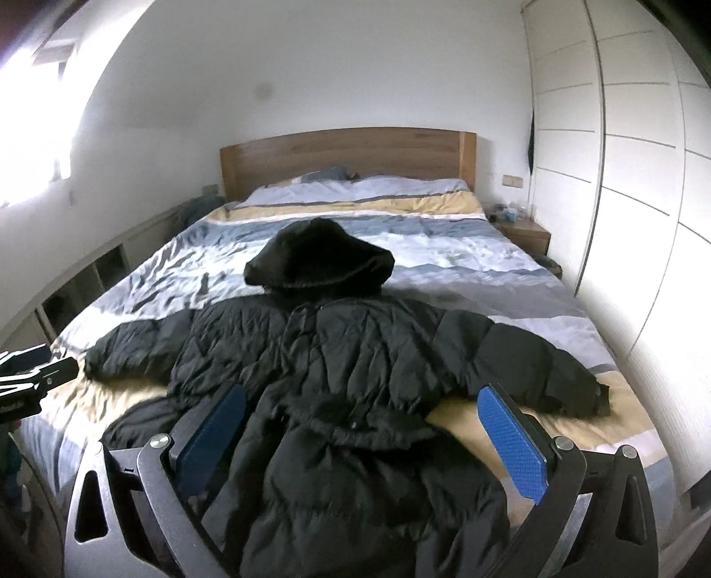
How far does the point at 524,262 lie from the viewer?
82.1cm

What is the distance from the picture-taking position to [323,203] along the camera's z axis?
60.49 inches

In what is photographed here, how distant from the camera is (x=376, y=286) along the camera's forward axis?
636 mm

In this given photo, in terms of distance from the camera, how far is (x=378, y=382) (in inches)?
15.91

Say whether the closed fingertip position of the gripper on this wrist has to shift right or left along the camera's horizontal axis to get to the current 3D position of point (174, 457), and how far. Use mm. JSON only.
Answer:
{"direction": "left", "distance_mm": 55}

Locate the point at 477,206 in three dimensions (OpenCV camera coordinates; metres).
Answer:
(0.648, -0.539, 1.349)

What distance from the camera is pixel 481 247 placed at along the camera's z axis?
949 millimetres

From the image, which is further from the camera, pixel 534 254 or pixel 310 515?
pixel 534 254

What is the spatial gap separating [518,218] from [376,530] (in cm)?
202.0

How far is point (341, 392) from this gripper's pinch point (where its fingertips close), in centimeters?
27.9

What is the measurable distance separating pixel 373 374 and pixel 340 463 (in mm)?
172

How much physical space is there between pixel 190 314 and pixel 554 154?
6.764 feet

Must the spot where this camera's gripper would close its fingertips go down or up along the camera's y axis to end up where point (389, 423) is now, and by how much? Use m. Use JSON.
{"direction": "down", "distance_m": 0.102}

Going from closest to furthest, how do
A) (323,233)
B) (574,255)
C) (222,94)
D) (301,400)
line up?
1. (301,400)
2. (323,233)
3. (574,255)
4. (222,94)

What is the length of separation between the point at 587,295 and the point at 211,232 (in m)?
2.102

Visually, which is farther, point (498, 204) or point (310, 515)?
point (498, 204)

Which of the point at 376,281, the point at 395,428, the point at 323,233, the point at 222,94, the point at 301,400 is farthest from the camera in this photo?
the point at 222,94

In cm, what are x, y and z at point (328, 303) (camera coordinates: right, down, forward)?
(-6.6, -0.2, 59.1)

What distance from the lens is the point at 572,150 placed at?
41.33 inches

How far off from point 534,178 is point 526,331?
1801 mm

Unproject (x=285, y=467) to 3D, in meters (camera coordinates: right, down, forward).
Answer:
(-0.082, 0.182, 0.259)

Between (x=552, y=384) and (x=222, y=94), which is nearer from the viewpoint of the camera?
(x=552, y=384)

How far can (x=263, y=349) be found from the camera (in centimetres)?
49.0

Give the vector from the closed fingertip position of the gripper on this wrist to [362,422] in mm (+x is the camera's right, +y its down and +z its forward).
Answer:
(2, 106, 179)

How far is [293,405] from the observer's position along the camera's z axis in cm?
32.5

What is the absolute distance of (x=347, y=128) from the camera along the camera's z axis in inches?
62.47

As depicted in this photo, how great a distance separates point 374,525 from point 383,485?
49 millimetres
